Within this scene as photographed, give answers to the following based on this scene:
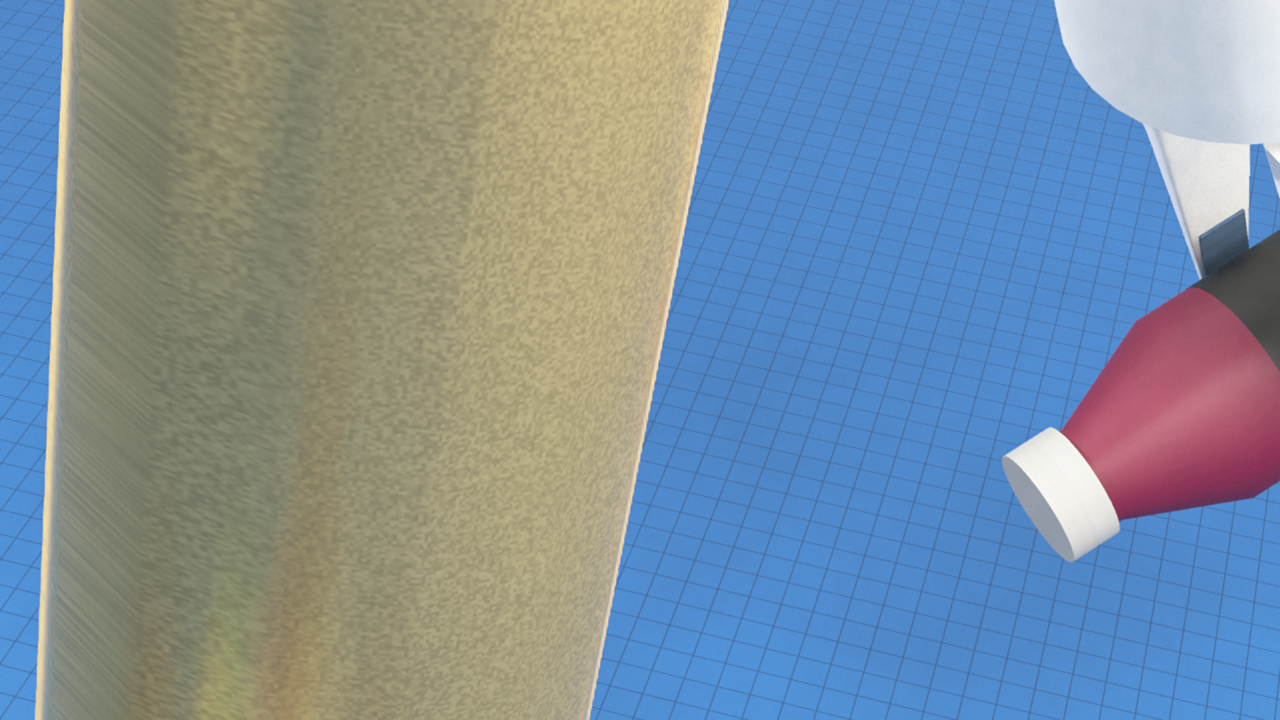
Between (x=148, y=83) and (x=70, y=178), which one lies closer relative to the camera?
(x=148, y=83)

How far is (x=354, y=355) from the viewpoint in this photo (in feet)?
0.860

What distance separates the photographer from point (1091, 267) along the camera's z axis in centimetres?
108.3

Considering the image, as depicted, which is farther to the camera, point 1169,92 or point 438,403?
point 1169,92

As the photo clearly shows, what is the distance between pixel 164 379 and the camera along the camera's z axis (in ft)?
0.885

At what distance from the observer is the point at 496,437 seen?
0.273 meters

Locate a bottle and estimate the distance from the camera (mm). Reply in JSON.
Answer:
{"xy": [1167, 414], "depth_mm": 579}

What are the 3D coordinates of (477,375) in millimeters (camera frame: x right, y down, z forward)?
(-17, 2, 266)

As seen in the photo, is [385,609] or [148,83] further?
[385,609]

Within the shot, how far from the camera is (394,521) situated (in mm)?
274

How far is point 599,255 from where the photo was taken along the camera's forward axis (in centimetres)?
26.6

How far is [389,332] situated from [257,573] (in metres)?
0.035

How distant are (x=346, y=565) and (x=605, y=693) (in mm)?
598

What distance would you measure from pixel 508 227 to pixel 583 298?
15 mm

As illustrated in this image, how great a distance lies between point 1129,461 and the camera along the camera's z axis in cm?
58.3

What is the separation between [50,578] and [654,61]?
0.350 feet

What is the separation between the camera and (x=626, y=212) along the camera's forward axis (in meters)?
0.267

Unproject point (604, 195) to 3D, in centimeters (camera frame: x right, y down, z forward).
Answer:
(-0.4, -1.7, 26.2)
